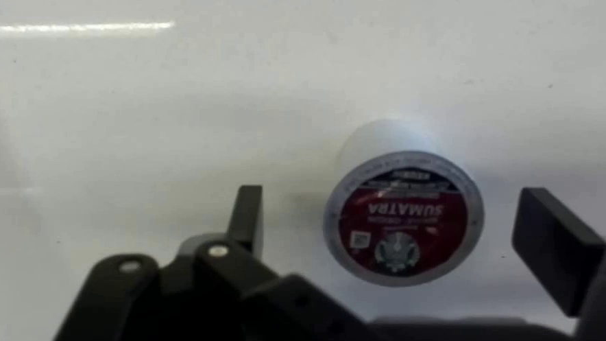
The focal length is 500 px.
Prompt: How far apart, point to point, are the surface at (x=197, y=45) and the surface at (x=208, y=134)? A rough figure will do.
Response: 4 cm

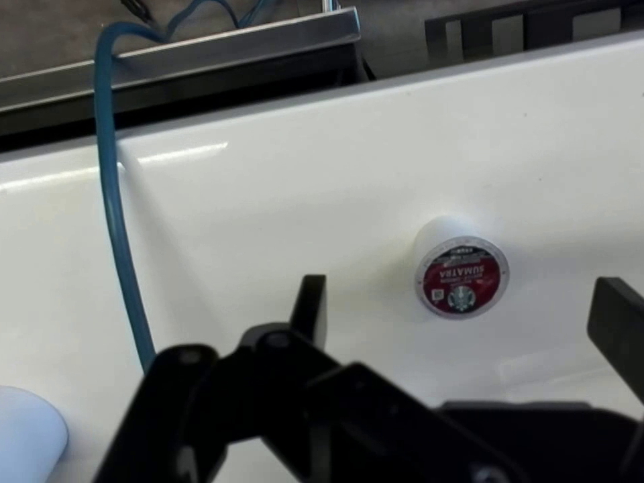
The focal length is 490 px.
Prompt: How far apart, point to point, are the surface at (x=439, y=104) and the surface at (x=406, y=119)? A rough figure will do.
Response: 2 cm

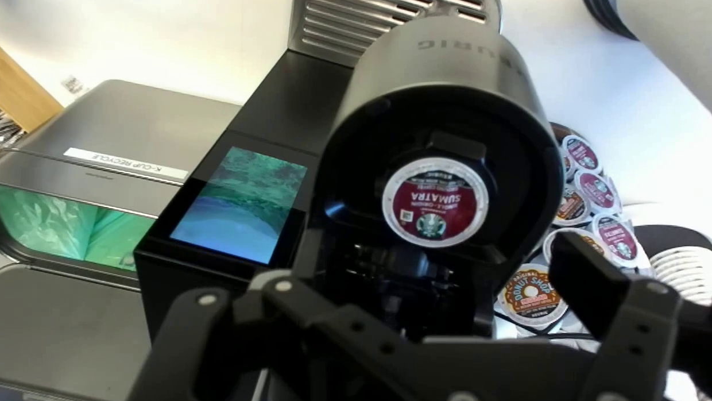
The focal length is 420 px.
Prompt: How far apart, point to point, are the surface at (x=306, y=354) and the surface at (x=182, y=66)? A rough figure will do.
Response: 50 cm

